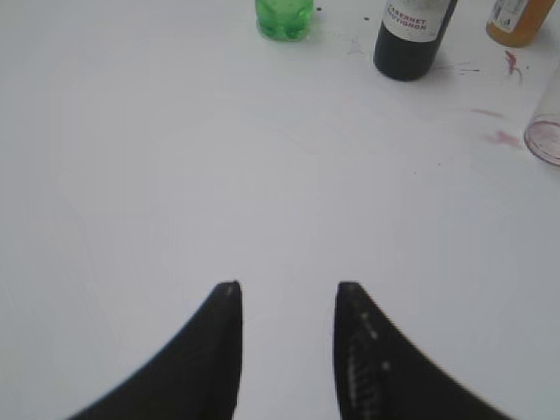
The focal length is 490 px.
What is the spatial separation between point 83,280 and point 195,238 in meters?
0.074

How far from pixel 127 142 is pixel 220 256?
130mm

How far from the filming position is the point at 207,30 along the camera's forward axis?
1.583 ft

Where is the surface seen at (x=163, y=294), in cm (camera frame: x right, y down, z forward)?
(-7.3, 5.3, 31.1)

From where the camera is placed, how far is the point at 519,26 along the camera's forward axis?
46.5cm

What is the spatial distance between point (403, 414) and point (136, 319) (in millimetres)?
257

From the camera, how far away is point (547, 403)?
0.286 meters

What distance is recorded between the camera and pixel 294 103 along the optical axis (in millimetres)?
425

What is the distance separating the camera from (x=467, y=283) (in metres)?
0.329

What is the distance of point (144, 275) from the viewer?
1.044 feet

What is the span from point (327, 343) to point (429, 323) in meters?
0.066

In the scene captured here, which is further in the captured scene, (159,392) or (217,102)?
(217,102)

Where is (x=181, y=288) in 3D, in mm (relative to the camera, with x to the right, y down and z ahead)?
(-62, 50, 314)

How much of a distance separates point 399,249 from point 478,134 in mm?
145

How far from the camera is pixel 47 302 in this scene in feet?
0.996

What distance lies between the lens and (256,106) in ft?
1.380

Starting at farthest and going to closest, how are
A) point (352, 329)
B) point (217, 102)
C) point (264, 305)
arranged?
point (217, 102) > point (264, 305) > point (352, 329)

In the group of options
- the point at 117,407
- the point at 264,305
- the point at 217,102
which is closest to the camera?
the point at 117,407

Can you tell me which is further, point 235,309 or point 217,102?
point 217,102

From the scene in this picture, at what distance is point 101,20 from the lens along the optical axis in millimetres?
481

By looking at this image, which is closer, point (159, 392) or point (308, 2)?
point (159, 392)

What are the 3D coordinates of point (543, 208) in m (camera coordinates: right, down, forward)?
(0.197, -0.001, 0.370)

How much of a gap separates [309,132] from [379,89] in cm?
8.8
